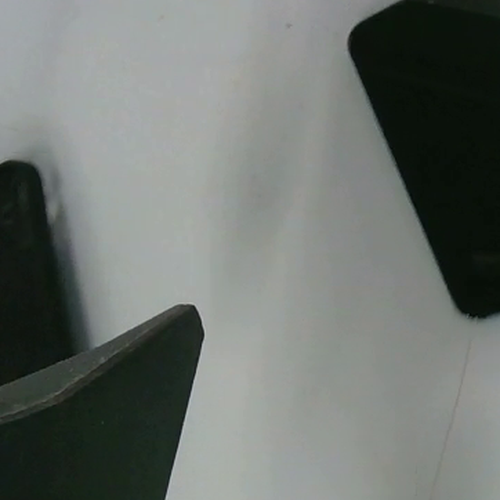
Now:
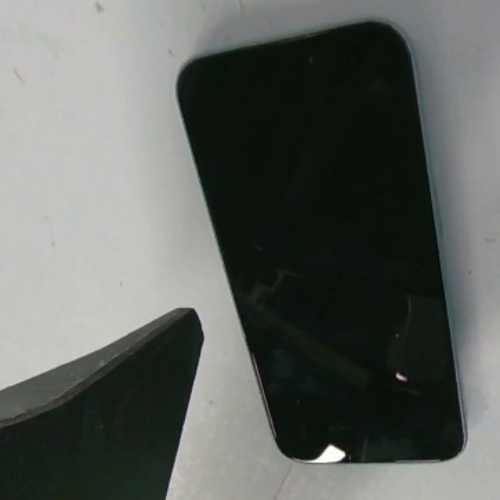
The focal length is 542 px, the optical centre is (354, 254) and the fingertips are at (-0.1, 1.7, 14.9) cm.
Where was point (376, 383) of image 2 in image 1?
out of view
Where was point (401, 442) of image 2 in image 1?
out of view
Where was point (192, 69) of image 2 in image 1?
[357, 28]
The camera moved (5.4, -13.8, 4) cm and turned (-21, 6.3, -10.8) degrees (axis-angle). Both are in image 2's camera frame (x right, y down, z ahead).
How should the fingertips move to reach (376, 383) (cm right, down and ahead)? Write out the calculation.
In image 1: out of view, so can't triangulate
Depth by eye ≈ 18.8 cm
Right of the camera = (x - centre x) · depth / focal length = (376 - 354) · 18.8 / 542 = 0.8 cm
Down from the camera = (y - centre y) · depth / focal length = (383 - 254) · 18.8 / 542 = 4.5 cm
Offset = (right, down, depth) - fingertips = (0.8, 4.5, 18.8) - (-0.1, 1.7, 14.9) = (0.9, 2.8, 3.9) cm
Would closing now pinch that exact spot? no
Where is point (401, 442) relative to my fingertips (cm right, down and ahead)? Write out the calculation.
In image 1: out of view, so can't triangulate
Depth by eye ≈ 19.5 cm
Right of the camera = (x - centre x) · depth / focal length = (401 - 354) · 19.5 / 542 = 1.7 cm
Down from the camera = (y - centre y) · depth / focal length = (442 - 254) · 19.5 / 542 = 6.8 cm
Offset = (right, down, depth) - fingertips = (1.7, 6.8, 19.5) - (-0.1, 1.7, 14.9) = (1.8, 5.1, 4.6) cm
Would closing now pinch that exact spot? no
